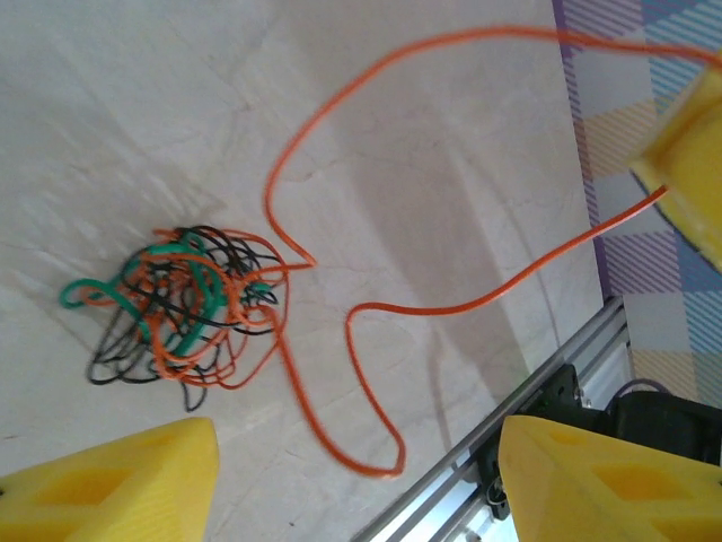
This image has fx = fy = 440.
Prompt: What depth would a depth sensor at the camera report for the table at x=134, y=113? Roughly is fine. Reply in plain English.
Response: It's roughly 21 cm from the lens.

Prompt: Compare the depth of the point at x=467, y=396 and the point at x=252, y=171; which is closer to the camera? Reply in plain English.
Response: The point at x=252, y=171 is the nearer one.

Prompt: The point at x=712, y=365 or the point at x=41, y=185, farther from camera? Reply in plain English.
Response: The point at x=712, y=365 is farther.

Prompt: Would you say the point at x=244, y=294 is behind the point at x=367, y=165, depth-wise, from the camera's view? (Y/N)
Response: N

Prompt: What's the distance from my viewpoint to the point at x=556, y=119? Roughly is fine. Reply in plain English.
Response: Maybe 54 cm.

